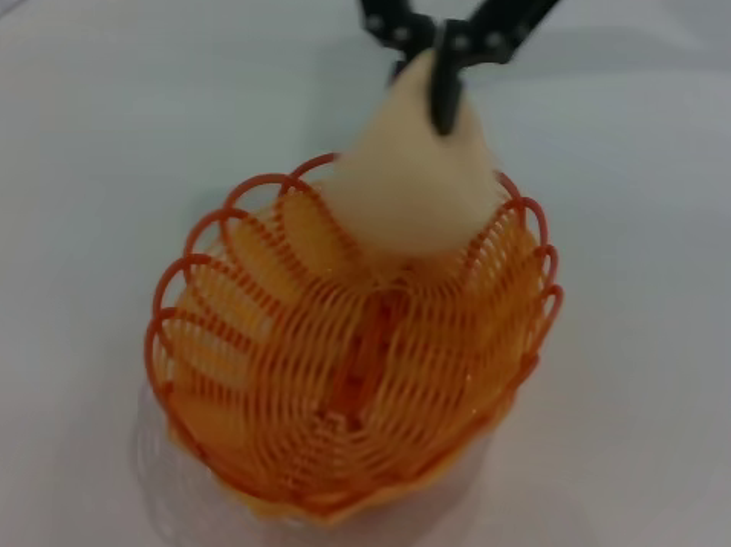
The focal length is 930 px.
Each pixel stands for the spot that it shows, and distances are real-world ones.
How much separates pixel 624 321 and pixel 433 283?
0.077 meters

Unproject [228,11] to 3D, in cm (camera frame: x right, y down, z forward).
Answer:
(-9.3, -17.9, 63.4)

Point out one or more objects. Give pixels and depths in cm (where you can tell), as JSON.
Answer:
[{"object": "basket", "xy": [349, 362], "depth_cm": 33.4}, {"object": "pastry", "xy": [416, 188]}]

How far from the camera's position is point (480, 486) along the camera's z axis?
30.8 cm

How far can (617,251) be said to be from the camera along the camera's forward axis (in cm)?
41.2

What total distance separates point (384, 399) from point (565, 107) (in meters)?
0.259

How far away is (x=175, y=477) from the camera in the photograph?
0.311 metres

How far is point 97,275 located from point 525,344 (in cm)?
19.7

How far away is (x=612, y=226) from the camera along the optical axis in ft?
1.396

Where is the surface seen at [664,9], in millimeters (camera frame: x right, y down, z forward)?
(194, -172, 622)

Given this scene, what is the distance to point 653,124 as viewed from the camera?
1.640 ft

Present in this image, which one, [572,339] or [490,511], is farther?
[572,339]

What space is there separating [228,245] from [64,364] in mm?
80

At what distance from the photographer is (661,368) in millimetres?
353

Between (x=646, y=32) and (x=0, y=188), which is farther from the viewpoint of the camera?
(x=646, y=32)

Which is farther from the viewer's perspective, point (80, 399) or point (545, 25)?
point (545, 25)

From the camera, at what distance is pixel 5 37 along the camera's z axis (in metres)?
0.601

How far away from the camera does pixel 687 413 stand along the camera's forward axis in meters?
0.335
